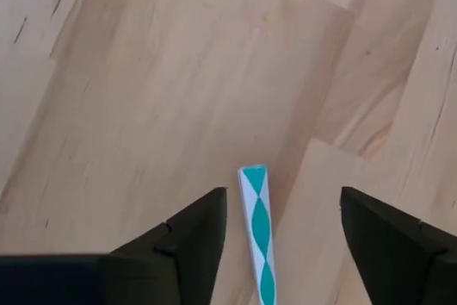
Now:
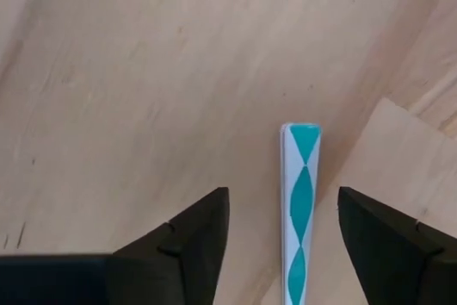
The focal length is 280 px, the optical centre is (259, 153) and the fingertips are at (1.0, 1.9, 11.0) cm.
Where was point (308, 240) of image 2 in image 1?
[271, 256]
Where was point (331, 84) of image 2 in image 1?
[271, 133]
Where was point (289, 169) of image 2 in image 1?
[247, 200]
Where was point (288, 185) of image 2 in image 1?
[248, 213]
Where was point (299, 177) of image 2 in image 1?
[256, 206]
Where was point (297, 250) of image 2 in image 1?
[263, 264]
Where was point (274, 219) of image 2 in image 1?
[241, 242]
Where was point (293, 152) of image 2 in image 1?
[247, 187]
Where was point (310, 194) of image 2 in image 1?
[266, 219]
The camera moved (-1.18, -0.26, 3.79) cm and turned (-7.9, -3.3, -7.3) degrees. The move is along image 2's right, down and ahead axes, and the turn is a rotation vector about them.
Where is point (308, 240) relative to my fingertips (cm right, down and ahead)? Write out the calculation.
In image 1: (271, 256)
Lens distortion: small
Corrected for the turn = (271, 256) rotated by (7.9, 3.3, 7.3) degrees = (276, 216)
Disparity in x = 276 - 308 = -32 px
Pixels from centre = 276 - 259 = 17 px
Depth = (focal length · move right - pixels from centre · move ahead) / disparity = (280 · (-1.18) - 17 · 3.79) / (-32) = (-330.4 - 64.43) / (-32) = -394.83 / (-32) = 12.3 cm
Right of the camera = (x - centre x) · depth / focal length = (308 - 259) · 12.3 / 280 = 2.2 cm
Down from the camera = (y - centre y) · depth / focal length = (240 - 153) · 12.3 / 280 = 3.8 cm
Offset = (right, down, depth) - fingertips = (2.2, 3.8, 12.3) - (1.0, 1.9, 11.0) = (1.2, 1.9, 1.3) cm
Is that point where the fingertips would close? no
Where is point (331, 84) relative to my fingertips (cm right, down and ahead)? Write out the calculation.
In image 1: (271, 133)
Lens distortion: small
Corrected for the turn = (271, 133) rotated by (7.9, 3.3, 7.3) degrees = (293, 96)
Disparity in x = 293 - 331 = -38 px
Pixels from centre = 293 - 259 = 34 px
Depth = (focal length · move right - pixels from centre · move ahead) / disparity = (280 · (-1.18) - 34 · 3.79) / (-38) = (-330.4 - 128.86) / (-38) = -459.26 / (-38) = 12.1 cm
Right of the camera = (x - centre x) · depth / focal length = (331 - 259) · 12.1 / 280 = 3.1 cm
Down from the camera = (y - centre y) · depth / focal length = (84 - 153) · 12.1 / 280 = -3.0 cm
Offset = (right, down, depth) - fingertips = (3.1, -3.0, 12.1) - (1.0, 1.9, 11.0) = (2.1, -4.9, 1.1) cm
Is that point where the fingertips would close? no
